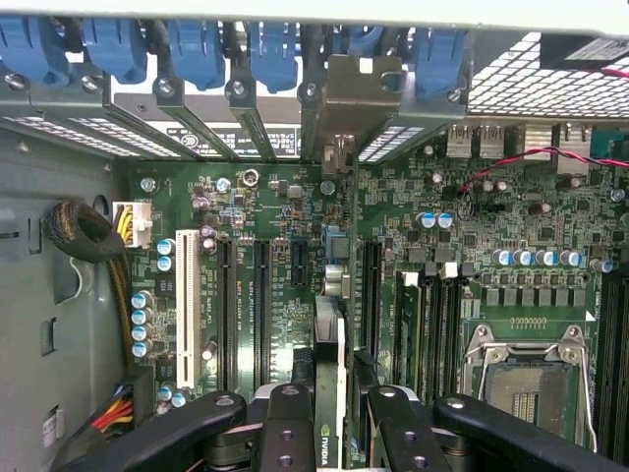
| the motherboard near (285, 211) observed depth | 22 centimeters. |
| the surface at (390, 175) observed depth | 22 centimeters. |
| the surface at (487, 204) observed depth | 22 centimeters. |
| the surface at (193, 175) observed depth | 22 centimeters. |
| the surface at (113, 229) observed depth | 18 centimeters. |
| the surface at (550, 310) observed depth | 23 centimeters. |
